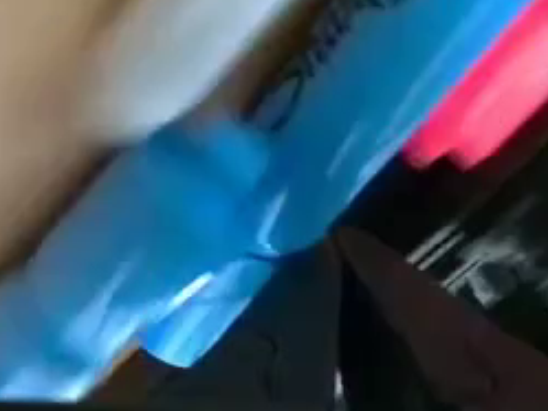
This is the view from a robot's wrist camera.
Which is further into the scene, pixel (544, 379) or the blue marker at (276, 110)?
blue marker at (276, 110)

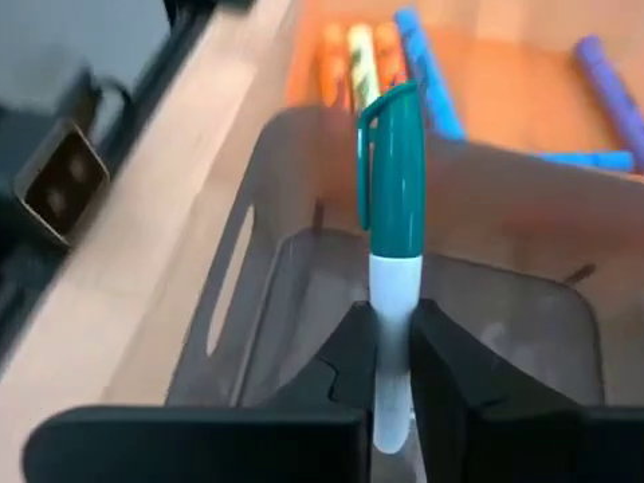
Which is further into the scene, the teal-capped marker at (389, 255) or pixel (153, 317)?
pixel (153, 317)

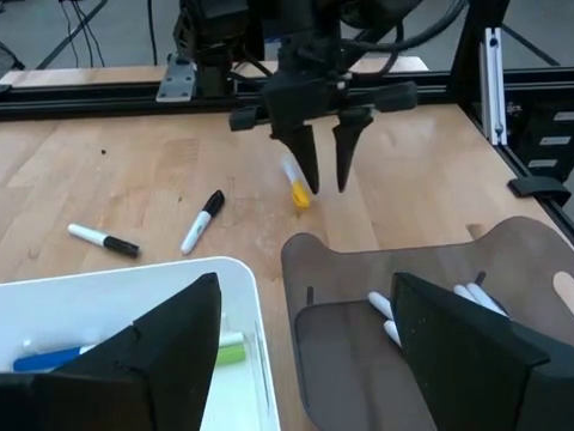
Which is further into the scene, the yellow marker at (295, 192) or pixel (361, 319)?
yellow marker at (295, 192)

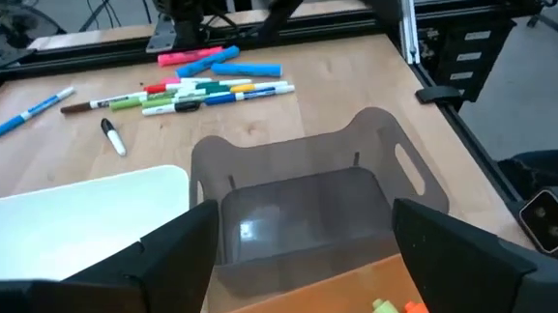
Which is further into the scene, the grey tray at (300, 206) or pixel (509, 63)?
pixel (509, 63)

